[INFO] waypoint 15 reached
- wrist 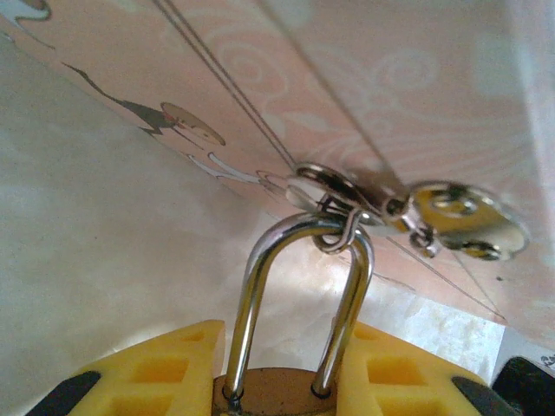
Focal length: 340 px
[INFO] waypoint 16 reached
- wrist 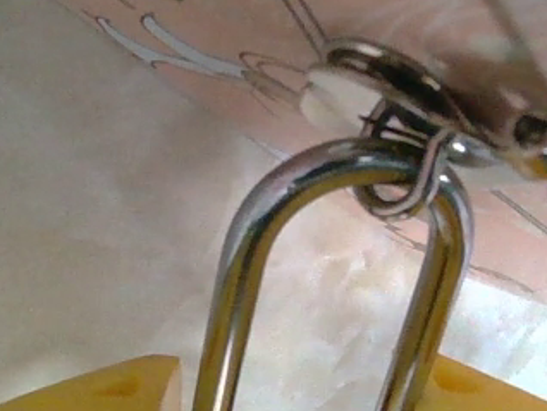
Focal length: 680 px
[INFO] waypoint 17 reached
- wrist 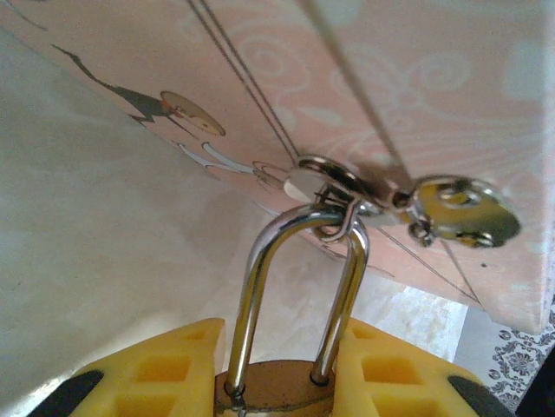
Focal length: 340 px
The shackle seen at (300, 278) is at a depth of 0.155 m.
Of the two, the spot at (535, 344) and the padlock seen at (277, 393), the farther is the spot at (535, 344).
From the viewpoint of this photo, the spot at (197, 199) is 0.105 m away.
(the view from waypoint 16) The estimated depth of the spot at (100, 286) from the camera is 0.108 m.
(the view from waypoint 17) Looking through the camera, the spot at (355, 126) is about 0.043 m away.
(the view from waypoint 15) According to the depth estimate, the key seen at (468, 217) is 0.048 m from the camera.
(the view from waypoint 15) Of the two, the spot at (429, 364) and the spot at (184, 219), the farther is the spot at (184, 219).
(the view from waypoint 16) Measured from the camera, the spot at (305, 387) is 0.155 m away.
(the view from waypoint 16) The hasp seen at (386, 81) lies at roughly 0.054 m from the camera.
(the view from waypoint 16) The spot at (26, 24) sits 0.088 m from the camera.
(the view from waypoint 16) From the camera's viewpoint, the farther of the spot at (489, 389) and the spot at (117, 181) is the spot at (117, 181).
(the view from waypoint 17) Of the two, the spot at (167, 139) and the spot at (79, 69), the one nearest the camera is the spot at (79, 69).
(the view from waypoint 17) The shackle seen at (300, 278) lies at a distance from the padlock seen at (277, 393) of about 0.080 m.
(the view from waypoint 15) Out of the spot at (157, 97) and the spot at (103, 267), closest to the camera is the spot at (157, 97).
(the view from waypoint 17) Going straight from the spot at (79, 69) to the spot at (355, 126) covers 0.058 m.
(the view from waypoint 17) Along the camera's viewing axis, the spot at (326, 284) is 0.172 m out.
